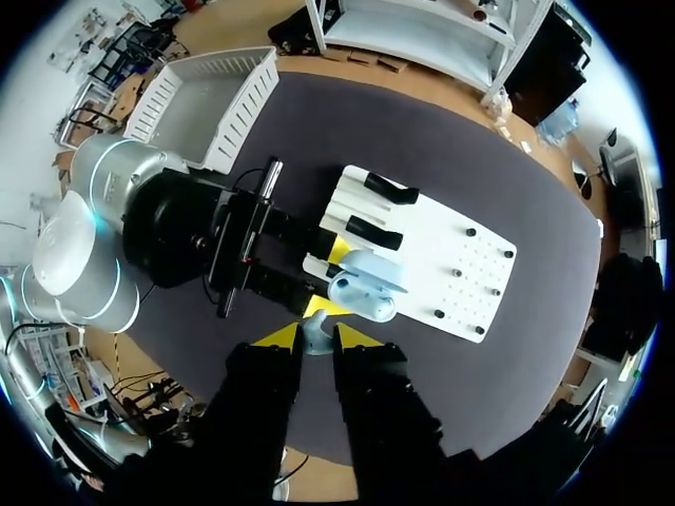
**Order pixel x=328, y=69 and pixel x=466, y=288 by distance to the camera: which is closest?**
pixel x=466, y=288

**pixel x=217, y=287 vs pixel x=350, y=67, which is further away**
pixel x=350, y=67

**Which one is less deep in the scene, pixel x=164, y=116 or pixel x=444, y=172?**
pixel x=444, y=172

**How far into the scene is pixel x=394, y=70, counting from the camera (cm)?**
104.0

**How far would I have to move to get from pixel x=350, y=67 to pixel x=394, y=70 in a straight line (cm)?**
28.6

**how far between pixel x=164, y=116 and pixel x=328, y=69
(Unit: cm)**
118.0

